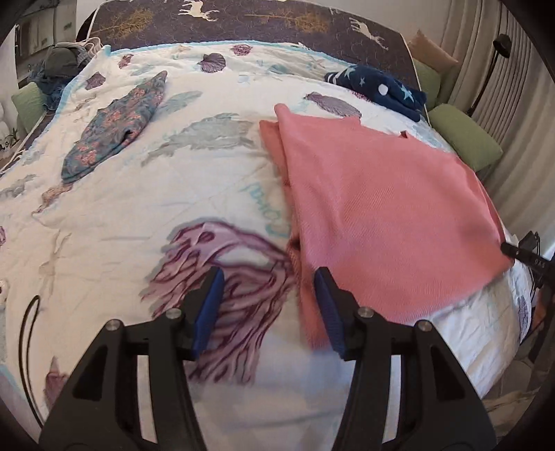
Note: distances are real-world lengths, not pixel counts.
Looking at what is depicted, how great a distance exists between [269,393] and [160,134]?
287mm

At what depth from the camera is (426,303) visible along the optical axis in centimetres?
10.4

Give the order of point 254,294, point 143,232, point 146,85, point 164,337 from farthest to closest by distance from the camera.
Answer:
point 146,85 → point 143,232 → point 254,294 → point 164,337

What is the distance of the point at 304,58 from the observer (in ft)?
2.203

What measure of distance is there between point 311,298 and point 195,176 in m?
0.132

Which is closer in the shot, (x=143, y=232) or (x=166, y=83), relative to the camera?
(x=143, y=232)

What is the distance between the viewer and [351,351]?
63mm

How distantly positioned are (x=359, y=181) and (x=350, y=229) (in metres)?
0.055

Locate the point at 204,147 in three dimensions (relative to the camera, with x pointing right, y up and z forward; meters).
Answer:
(-0.064, 0.072, 0.199)

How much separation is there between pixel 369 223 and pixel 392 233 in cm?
2.0

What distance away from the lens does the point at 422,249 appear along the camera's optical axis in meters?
0.132

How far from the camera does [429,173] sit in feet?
0.659

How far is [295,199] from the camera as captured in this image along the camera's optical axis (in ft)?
0.453

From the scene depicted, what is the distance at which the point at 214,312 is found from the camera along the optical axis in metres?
0.093

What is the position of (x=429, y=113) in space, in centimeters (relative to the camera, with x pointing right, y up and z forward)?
(103.0, 67.5, 94.6)

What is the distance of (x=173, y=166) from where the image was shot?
181 mm

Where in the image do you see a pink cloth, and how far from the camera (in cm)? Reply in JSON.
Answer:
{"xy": [381, 194], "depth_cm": 16.0}

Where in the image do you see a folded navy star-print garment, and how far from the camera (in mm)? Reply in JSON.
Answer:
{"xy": [377, 88], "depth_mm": 394}

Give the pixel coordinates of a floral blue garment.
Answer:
(114,128)

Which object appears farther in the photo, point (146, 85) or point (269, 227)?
point (146, 85)
